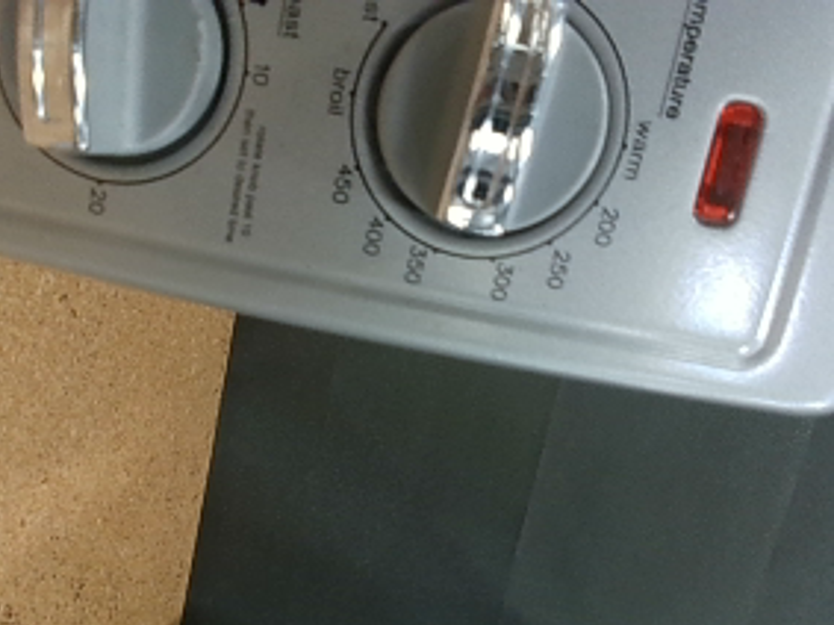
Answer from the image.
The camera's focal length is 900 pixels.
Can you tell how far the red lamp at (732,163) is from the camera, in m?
Roughly 0.144 metres from the viewpoint.
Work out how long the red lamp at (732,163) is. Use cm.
2.0 centimetres end to end.
